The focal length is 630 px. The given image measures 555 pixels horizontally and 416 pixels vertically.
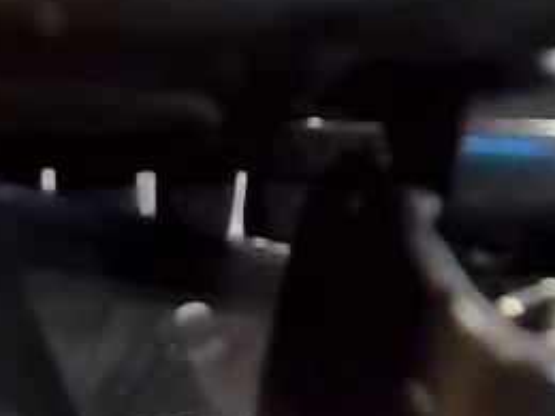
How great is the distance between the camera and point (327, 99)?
2.37 inches

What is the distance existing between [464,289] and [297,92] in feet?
0.073

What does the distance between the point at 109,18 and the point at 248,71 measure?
12 millimetres

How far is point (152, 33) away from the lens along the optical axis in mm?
51

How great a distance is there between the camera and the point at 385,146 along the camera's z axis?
6.2cm

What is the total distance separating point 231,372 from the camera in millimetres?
98

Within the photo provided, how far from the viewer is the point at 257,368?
0.326ft

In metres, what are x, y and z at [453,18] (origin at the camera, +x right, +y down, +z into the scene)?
(0.013, -0.014, 0.054)

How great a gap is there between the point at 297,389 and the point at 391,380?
14 millimetres

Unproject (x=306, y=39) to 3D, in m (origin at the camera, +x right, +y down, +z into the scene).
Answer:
(0.002, -0.013, 0.053)

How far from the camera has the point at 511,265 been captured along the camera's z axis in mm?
56

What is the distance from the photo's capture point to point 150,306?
9.4 cm

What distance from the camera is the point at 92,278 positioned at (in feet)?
0.297

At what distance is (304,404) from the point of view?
2.45 inches

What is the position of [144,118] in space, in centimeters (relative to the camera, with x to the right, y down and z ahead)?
(-1.3, -0.8, 6.1)
